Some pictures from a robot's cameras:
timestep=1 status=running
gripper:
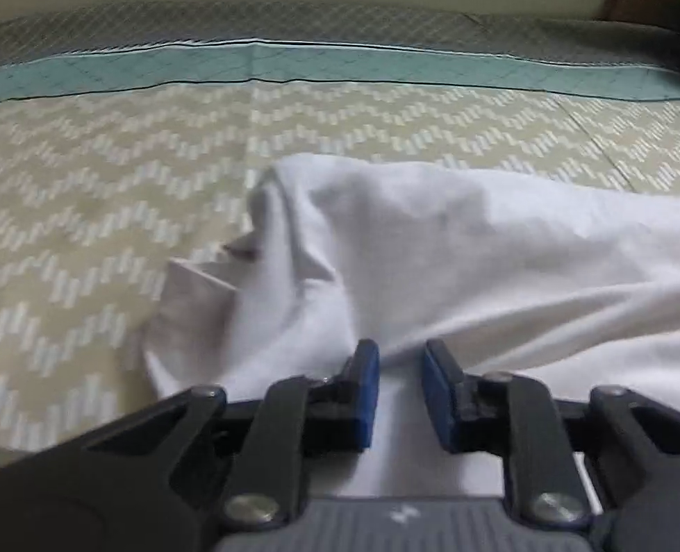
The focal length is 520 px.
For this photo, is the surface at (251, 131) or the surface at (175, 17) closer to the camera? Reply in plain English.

That's the surface at (251, 131).

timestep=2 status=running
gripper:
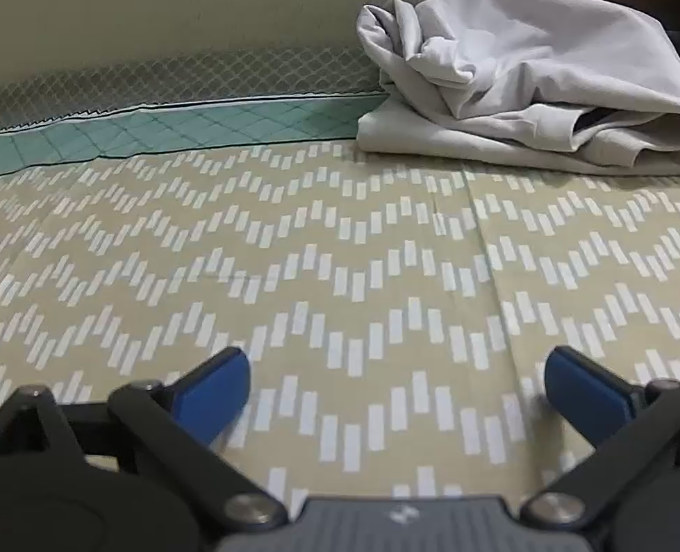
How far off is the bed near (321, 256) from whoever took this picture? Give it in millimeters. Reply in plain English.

It's 209 mm away.

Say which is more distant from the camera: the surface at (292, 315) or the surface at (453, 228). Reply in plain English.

I'd go with the surface at (453, 228).

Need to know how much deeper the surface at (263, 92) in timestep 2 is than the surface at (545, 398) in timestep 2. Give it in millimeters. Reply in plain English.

Depth difference is 237 mm.

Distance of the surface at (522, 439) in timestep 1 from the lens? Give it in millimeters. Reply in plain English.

74 mm, roughly.

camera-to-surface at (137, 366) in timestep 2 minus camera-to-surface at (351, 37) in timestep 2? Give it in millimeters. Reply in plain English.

Around -244 mm, I think.

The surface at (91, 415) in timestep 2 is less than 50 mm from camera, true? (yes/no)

No.

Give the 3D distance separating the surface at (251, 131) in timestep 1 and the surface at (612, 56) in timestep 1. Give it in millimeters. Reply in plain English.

It's about 378 mm.

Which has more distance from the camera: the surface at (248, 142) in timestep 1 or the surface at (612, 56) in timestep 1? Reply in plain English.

My answer is the surface at (612, 56) in timestep 1.

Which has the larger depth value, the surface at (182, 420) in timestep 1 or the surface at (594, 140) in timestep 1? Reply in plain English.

The farther one is the surface at (594, 140) in timestep 1.

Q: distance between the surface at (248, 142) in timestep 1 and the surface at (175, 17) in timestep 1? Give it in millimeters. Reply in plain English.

Around 234 mm, point to point.

